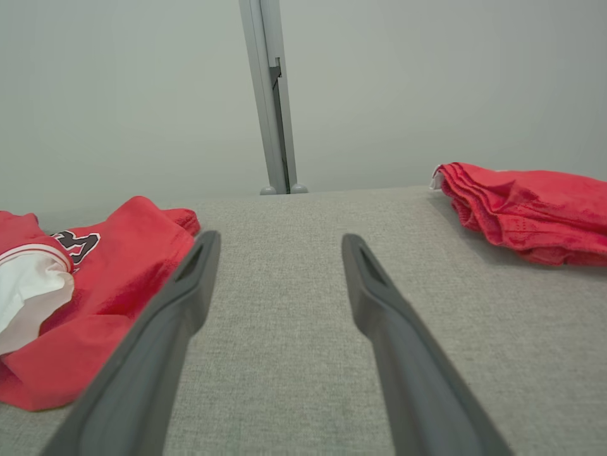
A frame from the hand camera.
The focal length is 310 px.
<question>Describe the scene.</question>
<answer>Red fabric items lie on the left and right of a grey, fabric-like surface, with the left one also showing a white part. Two dark gripper fingers reach in from the bottom, with a clear area between them. A plain pale wall and an upright metal post are behind.</answer>
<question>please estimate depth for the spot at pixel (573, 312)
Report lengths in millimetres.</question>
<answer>Approximately 204 millimetres.</answer>
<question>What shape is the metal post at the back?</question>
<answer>Long, narrow and straight</answer>
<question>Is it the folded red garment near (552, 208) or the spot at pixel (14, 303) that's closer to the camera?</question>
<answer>The spot at pixel (14, 303).</answer>
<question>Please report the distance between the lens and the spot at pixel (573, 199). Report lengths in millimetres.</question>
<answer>About 233 millimetres.</answer>
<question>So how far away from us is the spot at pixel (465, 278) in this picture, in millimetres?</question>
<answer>Estimated at 235 millimetres.</answer>
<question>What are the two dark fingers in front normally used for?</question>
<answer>They are used for gripping and picking up objects.</answer>
